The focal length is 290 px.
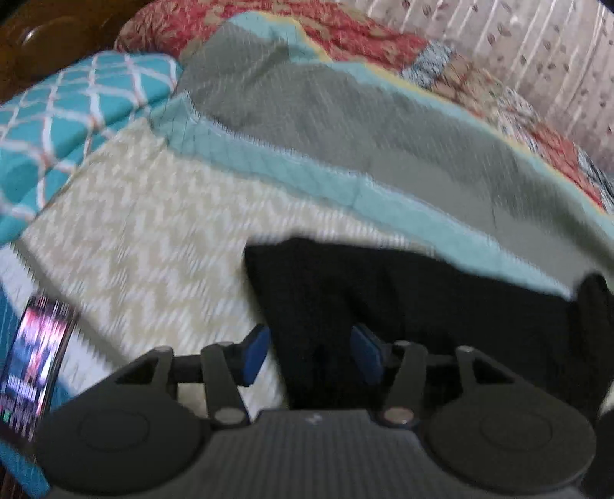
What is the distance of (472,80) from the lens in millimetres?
625

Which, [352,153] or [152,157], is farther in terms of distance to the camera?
[352,153]

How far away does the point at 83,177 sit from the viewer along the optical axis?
290 mm

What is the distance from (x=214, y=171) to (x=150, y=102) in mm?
211

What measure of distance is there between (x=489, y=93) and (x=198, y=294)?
2.999 ft

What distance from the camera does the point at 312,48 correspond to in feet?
1.594

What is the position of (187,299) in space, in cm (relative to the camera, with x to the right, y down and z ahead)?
(-10.8, 3.0, 22.7)

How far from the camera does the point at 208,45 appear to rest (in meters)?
0.410

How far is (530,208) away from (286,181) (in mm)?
438

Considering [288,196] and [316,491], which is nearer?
[316,491]

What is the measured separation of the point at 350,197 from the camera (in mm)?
362

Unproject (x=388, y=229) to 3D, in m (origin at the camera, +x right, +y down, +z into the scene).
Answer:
(0.090, -0.042, 0.337)

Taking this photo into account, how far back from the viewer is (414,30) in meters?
0.747

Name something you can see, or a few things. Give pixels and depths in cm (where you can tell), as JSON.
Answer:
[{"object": "lit phone", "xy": [33, 361]}, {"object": "chevron quilt", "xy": [145, 245], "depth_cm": 25.5}, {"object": "black pants", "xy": [403, 306]}]

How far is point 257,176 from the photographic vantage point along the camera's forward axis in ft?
1.189

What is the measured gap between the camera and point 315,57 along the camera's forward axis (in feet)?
1.587

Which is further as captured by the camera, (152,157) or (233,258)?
(152,157)

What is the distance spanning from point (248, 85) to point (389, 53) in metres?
0.450
